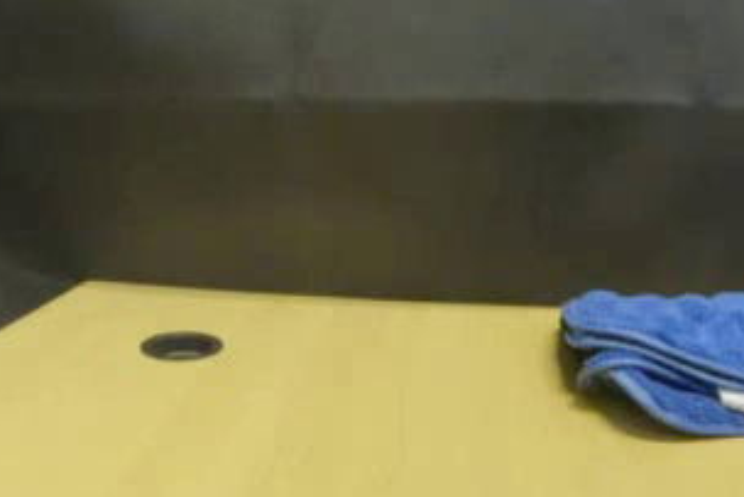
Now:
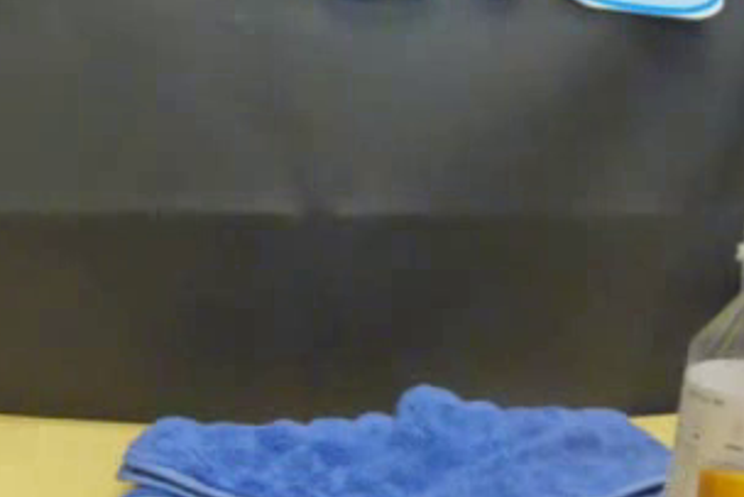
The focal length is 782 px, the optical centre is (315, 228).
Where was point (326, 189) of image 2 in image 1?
[713, 88]
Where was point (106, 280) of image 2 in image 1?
[515, 169]
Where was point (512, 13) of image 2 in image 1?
out of view
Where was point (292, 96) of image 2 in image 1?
[681, 1]
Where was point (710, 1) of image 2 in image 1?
out of view
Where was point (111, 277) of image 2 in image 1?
[520, 166]
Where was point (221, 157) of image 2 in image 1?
[622, 55]
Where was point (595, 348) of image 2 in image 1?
out of view
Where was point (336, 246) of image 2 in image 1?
[721, 140]
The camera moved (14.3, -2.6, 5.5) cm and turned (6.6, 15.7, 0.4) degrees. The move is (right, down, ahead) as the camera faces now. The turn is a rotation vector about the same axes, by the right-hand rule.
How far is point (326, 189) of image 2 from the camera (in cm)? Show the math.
Match in image 1: (713, 88)
Lens distortion: too large to triangulate
Estimated depth ≈ 57.8 cm
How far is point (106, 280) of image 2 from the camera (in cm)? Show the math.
Match in image 1: (515, 169)
Lens distortion: too large to triangulate
Estimated depth ≈ 56.3 cm
